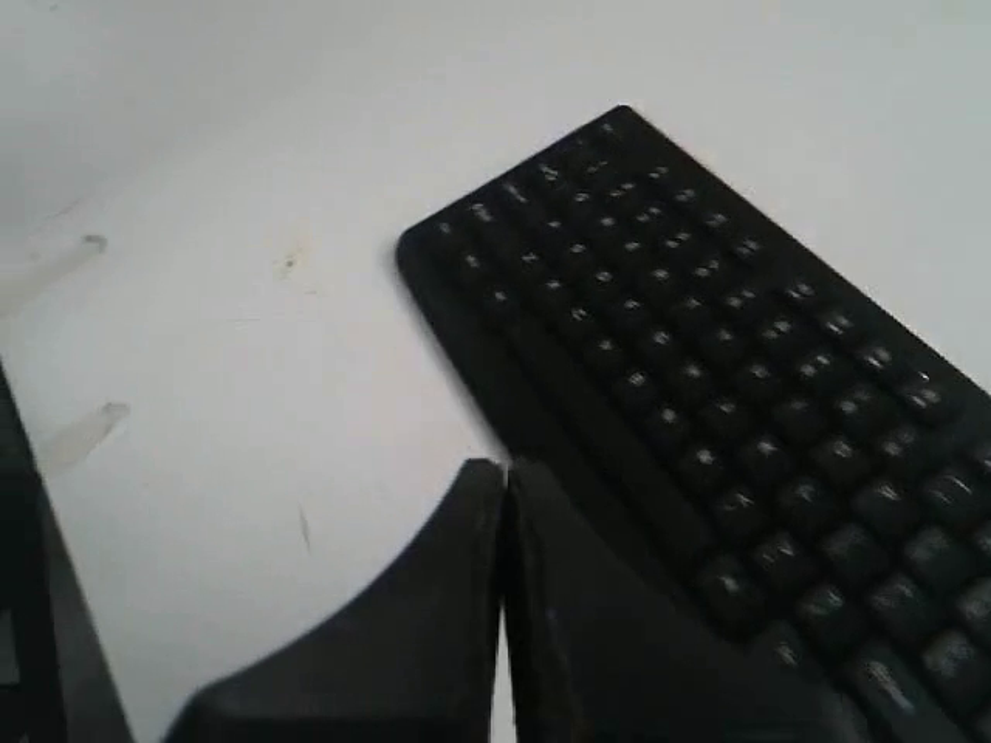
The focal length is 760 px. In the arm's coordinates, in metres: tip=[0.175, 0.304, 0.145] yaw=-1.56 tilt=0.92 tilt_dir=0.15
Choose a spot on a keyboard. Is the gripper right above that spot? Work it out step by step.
Keyboard: at (697, 356)
Where the gripper would land: (574, 694)
Error right in the image ~ 0.054 m
Error up in the image ~ 0.115 m
Image right, in the arm's axes = (cos(yaw), sin(yaw)) = (cos(-1.56), sin(-1.56)) = (0.011, -1.000)
Image up, in the arm's axes = (-sin(yaw), cos(yaw)) = (1.000, 0.011)
Move = error right * image right + error up * image up = 0.054 * (0.011, -1.000) + 0.115 * (1.000, 0.011) = (0.116, -0.053) m
Target = tip + move = (0.175, 0.304) + (0.116, -0.053) = (0.291, 0.251) m
Distance to move = sqrt(0.116**2 + (-0.053)**2) = 0.128 m
Lined up (within 0.02 m)? 0.128 >= 0.02, so no
